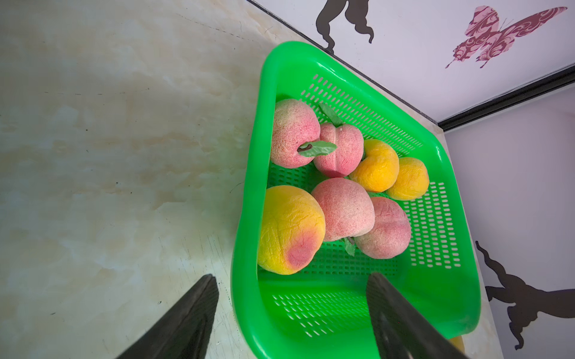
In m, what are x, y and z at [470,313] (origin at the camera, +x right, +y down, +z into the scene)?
(0.241, 0.176, 0.267)

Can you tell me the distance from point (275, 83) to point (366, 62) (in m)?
0.41

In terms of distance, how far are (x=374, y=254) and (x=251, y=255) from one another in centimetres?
21.0

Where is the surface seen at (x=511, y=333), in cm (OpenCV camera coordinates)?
(60.3, 41.0, 54.5)

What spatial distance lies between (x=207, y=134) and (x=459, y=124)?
2.737 feet

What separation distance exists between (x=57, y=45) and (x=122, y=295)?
203mm

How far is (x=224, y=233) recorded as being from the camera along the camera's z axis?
0.21 metres

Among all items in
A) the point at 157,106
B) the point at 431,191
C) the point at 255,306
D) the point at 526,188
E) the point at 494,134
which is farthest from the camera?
the point at 494,134

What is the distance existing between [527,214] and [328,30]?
27.96 inches

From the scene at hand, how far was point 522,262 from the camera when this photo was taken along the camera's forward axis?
1.809 feet

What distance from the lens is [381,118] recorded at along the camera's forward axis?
0.957 feet

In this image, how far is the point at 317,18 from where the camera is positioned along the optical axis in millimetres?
388

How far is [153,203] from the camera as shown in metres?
0.18

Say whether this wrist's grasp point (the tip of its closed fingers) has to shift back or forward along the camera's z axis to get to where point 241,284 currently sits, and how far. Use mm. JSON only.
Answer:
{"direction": "forward", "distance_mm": 20}

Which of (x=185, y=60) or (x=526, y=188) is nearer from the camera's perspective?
(x=185, y=60)

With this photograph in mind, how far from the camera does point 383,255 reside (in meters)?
0.27

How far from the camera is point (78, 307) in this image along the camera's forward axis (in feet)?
0.46

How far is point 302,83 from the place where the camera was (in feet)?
0.74

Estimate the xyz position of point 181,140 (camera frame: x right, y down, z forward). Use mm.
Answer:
(-111, -31, 207)

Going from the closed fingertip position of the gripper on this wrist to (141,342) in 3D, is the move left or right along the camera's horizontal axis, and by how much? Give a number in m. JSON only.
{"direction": "left", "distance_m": 0.044}

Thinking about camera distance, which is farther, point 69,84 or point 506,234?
point 506,234

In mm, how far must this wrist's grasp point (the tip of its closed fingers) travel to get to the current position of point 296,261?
78

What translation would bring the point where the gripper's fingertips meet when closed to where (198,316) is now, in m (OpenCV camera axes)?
(-0.036, 0.003, -0.016)

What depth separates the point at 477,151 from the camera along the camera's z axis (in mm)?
662

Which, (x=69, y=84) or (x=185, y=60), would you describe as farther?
(x=185, y=60)

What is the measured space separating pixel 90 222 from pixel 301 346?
17.6cm

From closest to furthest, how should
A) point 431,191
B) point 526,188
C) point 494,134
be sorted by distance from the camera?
point 431,191 → point 526,188 → point 494,134
